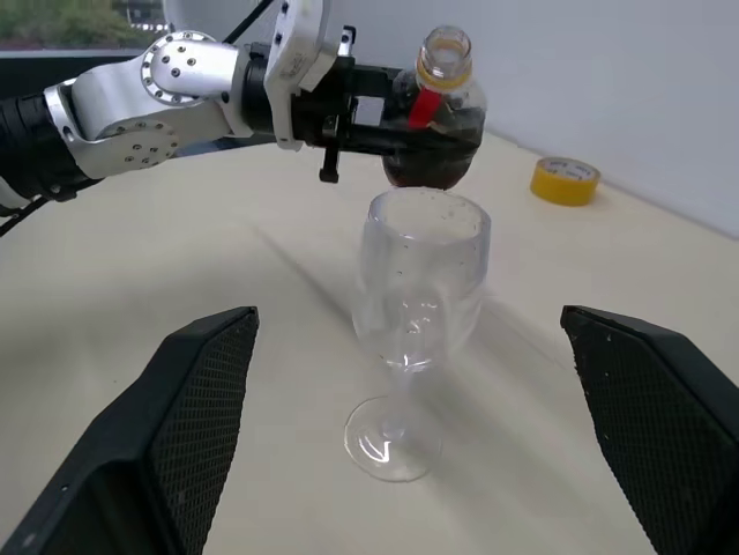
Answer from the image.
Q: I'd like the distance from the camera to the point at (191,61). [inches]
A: 11.3 in
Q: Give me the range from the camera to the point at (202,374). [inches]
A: 2.8 in
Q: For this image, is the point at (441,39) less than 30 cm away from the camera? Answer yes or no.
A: yes
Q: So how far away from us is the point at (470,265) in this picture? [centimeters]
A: 21.4 cm
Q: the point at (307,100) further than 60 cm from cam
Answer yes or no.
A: no
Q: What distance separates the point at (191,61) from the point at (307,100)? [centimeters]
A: 8.0 cm
